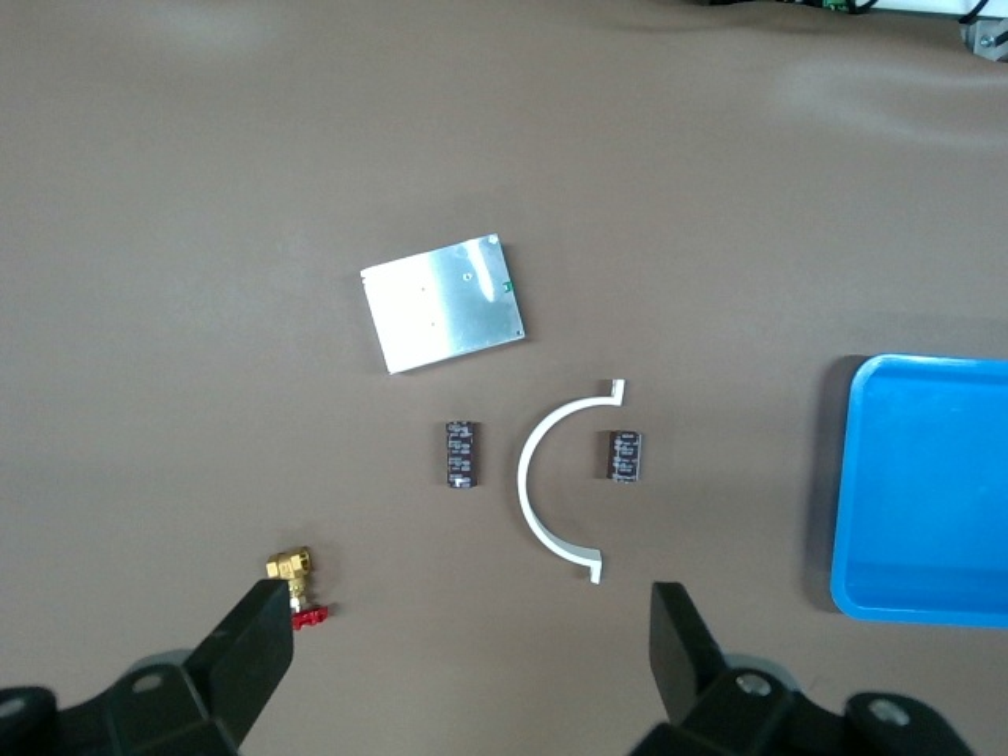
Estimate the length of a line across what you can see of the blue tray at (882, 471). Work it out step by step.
Real span ~ 26.2 cm
Opposite edges: (917, 623), (931, 357)
Span in pixels = sqrt((931 - 917)**2 + (623 - 357)**2) = 266 px
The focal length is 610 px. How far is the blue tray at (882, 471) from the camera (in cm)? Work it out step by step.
Distance from the camera = focal length * real span / span in pixels = 610 * 26.2 / 266 = 60.1 cm
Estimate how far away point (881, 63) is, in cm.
59.7
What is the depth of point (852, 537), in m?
0.619
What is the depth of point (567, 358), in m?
0.604
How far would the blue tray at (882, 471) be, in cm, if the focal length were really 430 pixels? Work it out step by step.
Distance from the camera = focal length * real span / span in pixels = 430 * 26.2 / 266 = 42.4 cm
